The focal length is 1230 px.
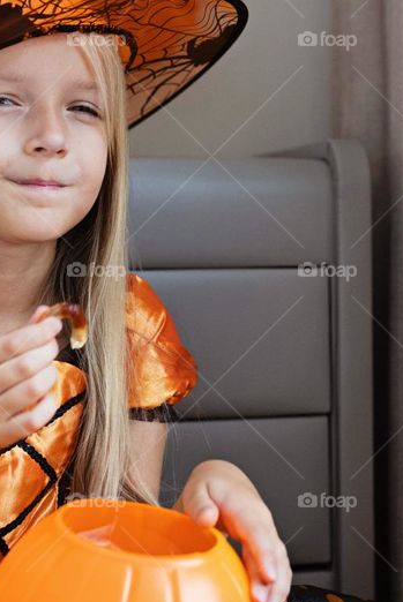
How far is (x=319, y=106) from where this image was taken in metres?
1.61

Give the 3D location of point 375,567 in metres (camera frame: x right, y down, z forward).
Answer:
(0.19, 0.29, 1.36)

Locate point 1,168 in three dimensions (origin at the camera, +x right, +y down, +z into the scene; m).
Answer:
(-0.16, -0.11, 0.99)

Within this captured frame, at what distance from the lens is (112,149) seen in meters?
1.07

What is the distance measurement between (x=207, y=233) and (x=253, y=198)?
0.19 ft

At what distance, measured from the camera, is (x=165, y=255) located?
1.22m

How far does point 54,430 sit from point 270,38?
2.43ft

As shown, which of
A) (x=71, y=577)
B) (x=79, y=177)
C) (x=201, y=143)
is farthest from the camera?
(x=201, y=143)

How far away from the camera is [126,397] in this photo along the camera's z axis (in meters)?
1.08

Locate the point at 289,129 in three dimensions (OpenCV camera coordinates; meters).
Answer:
(0.12, -0.23, 1.60)

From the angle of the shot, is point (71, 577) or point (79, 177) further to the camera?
point (79, 177)

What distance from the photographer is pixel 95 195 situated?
1.04m

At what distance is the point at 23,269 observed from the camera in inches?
41.9

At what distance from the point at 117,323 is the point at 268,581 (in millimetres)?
311

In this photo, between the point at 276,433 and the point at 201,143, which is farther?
the point at 201,143

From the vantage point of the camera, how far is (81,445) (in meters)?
1.07

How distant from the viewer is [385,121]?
1410 millimetres

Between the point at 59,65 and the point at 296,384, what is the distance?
0.42m

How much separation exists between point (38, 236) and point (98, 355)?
5.0 inches

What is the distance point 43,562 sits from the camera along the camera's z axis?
0.76 m

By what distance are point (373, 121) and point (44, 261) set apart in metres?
0.52

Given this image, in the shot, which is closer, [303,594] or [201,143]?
[303,594]

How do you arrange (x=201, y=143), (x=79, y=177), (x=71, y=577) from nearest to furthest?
(x=71, y=577) < (x=79, y=177) < (x=201, y=143)
